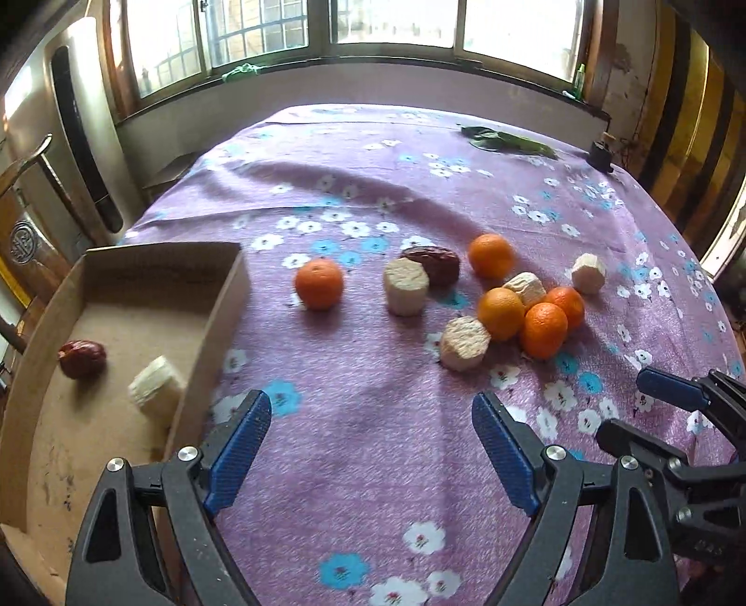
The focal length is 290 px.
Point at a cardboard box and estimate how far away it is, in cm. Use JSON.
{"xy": [212, 322], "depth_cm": 14.3}
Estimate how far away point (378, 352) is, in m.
0.174
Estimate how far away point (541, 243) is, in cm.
24.3
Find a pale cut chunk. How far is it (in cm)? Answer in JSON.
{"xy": [156, 390], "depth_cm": 11.5}
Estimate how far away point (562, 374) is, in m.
0.161
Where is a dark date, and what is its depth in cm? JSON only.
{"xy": [431, 264], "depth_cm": 19.3}
